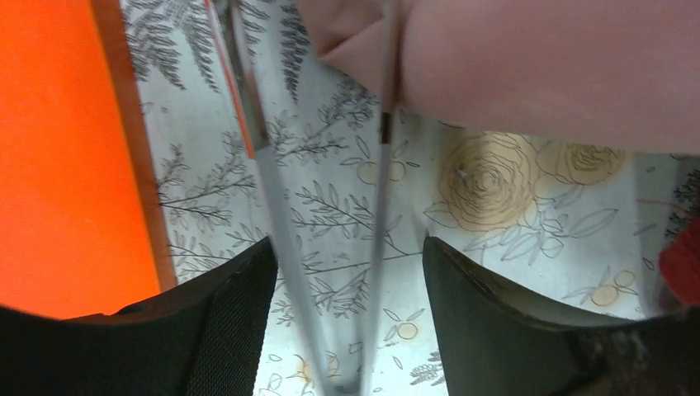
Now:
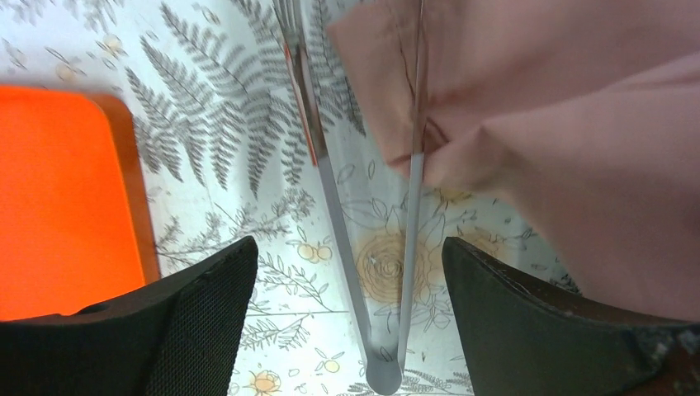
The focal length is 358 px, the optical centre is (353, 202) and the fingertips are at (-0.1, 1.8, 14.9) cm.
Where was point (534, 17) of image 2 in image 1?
out of view
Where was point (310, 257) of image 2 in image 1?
[376, 180]
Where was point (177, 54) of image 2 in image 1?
out of view
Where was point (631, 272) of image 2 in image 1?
out of view
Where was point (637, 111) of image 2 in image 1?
out of view
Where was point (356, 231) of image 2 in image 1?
[437, 134]
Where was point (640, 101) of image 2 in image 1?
out of view
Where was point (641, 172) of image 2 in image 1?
out of view
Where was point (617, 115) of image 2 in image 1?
out of view
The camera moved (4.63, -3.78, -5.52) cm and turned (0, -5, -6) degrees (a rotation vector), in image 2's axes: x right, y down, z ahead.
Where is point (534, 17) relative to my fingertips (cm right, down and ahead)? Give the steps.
Same point in image 1: out of view, so can't triangulate
Depth by eye: about 14.5 cm
Right of the camera = (x - centre x) * depth / focal length = (534 - 353) * 14.5 / 358 = 7.3 cm
Down from the camera = (y - centre y) * depth / focal length = (17 - 202) * 14.5 / 358 = -7.5 cm
Offset = (right, down, depth) - fingertips = (7.3, -7.5, 14.5) - (-0.1, 1.8, 14.9) = (7.4, -9.3, -0.4) cm
Between the fingers? no
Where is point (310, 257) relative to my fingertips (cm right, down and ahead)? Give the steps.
Same point in image 1: (376, 180)
Lens distortion: small
With the camera's turn undone = (376, 180) rotated by (0, 5, 6) degrees = (410, 184)
Parallax in x = 410 - 310 = 100 px
Pixels from centre = 410 - 353 = 57 px
Depth = (focal length * move right - pixels from centre * move ahead) / parallax = (358 * 4.63 - 57 * (-5.52)) / 100 = (1657.54 - (-314.64)) / 100 = 1972.18 / 100 = 19.7 cm
Right of the camera = (x - centre x) * depth / focal length = (310 - 353) * 19.7 / 358 = -2.4 cm
Down from the camera = (y - centre y) * depth / focal length = (257 - 202) * 19.7 / 358 = 3.0 cm
Offset = (right, down, depth) - fingertips = (-2.4, 3.0, 19.7) - (-0.1, 1.8, 14.9) = (-2.3, 1.2, 4.8) cm
Between the fingers? no
